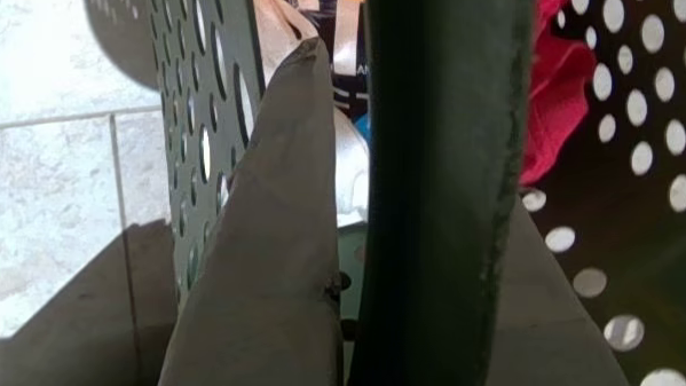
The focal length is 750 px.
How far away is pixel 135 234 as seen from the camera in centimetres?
52.6

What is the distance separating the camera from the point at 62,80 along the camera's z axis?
1.487ft

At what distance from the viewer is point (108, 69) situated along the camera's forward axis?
1.516 ft

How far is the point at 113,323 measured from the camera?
0.554m

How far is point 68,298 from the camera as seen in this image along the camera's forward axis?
0.528 metres

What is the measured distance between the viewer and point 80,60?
17.78 inches

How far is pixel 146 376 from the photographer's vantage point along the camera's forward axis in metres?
0.585
